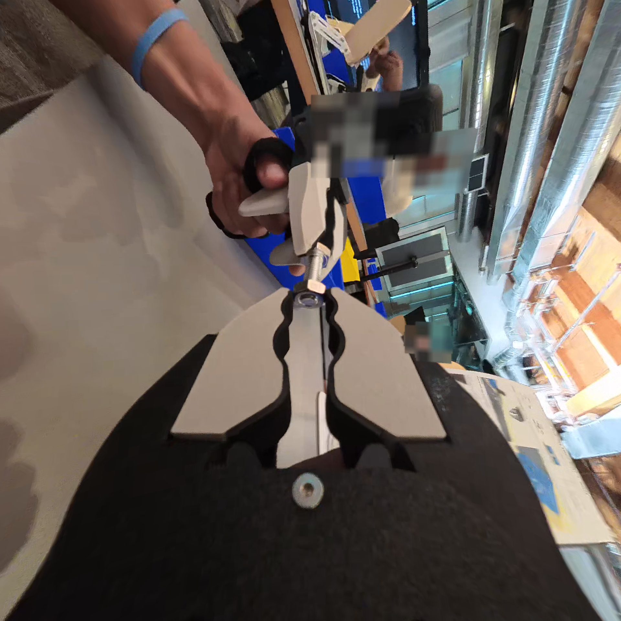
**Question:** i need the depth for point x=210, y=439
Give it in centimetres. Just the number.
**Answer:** 6.2

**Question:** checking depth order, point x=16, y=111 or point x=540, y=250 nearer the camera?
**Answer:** point x=16, y=111

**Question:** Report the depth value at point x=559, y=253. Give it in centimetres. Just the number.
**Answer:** 401.2

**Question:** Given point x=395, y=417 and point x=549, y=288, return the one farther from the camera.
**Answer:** point x=549, y=288

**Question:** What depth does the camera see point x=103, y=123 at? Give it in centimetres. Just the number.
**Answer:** 23.4

